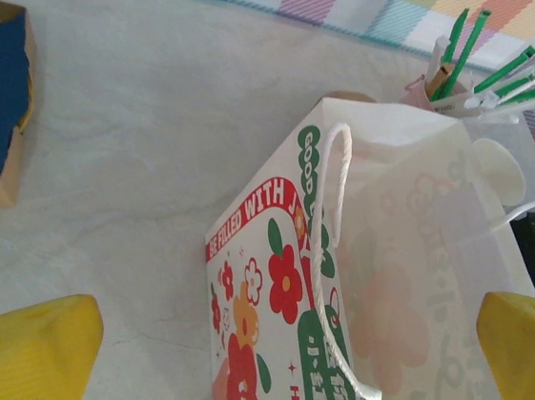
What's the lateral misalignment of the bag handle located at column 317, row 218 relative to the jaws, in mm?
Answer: 14 mm to the right
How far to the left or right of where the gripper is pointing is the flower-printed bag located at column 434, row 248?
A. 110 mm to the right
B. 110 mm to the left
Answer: A. 110 mm to the right
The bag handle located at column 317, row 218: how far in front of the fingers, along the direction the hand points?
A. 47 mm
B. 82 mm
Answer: B. 82 mm
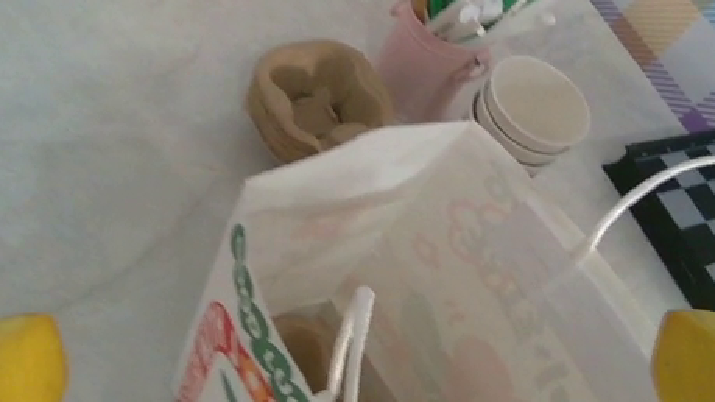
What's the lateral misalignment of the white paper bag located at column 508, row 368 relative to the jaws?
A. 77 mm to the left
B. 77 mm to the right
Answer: B. 77 mm to the right
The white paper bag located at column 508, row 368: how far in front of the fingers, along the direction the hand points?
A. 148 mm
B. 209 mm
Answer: A. 148 mm
